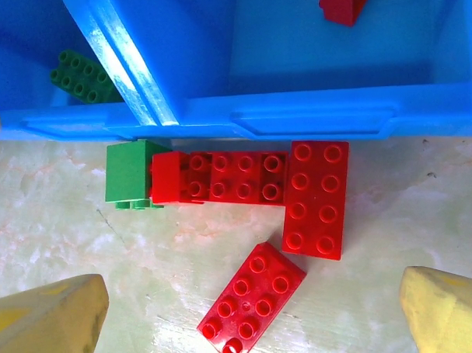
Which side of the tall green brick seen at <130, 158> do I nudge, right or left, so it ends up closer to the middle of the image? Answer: left
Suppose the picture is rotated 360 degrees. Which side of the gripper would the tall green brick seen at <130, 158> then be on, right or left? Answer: left
